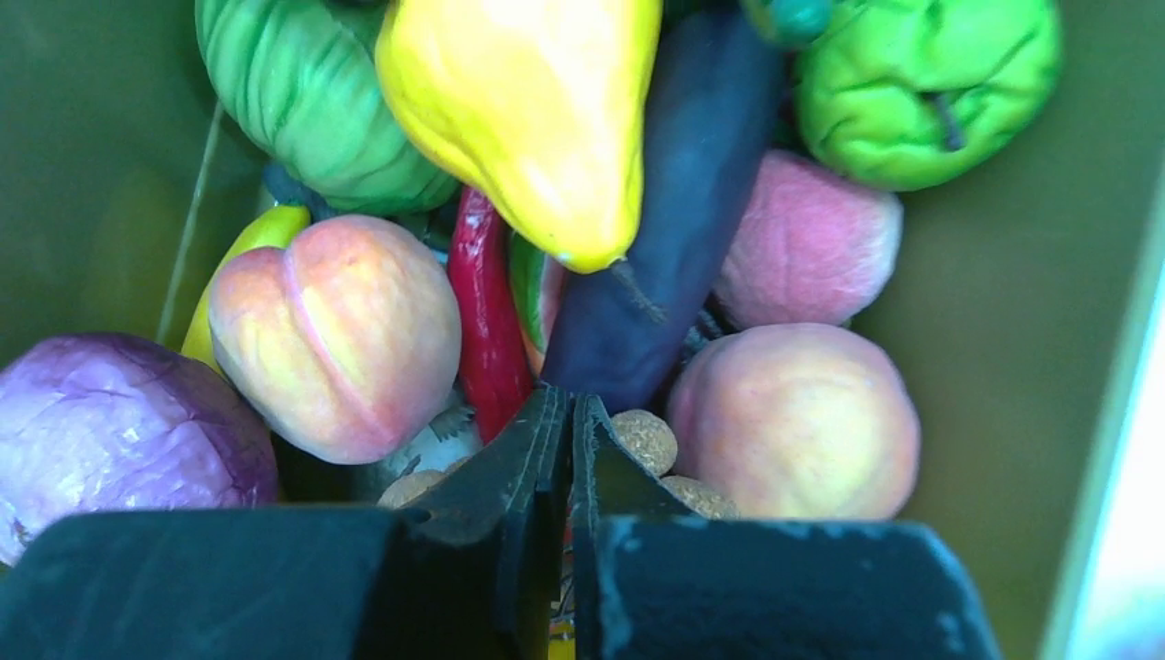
Determine the physical width of the peach @ (333, 308).
(a) 12 cm
(b) 6 cm
(c) 3 cm
=> (b) 6 cm
